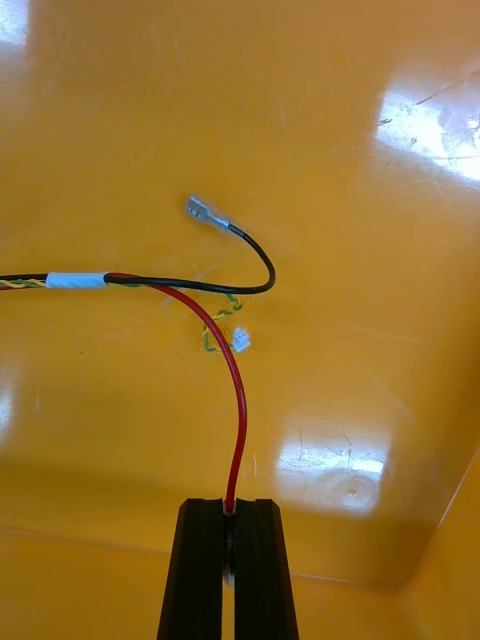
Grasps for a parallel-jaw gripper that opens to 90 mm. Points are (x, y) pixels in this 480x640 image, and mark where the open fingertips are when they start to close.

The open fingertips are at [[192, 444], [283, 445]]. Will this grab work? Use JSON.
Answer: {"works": true}

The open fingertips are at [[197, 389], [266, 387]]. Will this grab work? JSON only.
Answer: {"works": false, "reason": "misses"}

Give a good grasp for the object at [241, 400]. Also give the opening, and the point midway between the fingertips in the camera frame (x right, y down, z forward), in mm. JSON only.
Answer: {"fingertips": [[231, 477], [235, 397]], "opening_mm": 40, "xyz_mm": [1, 50, 166]}

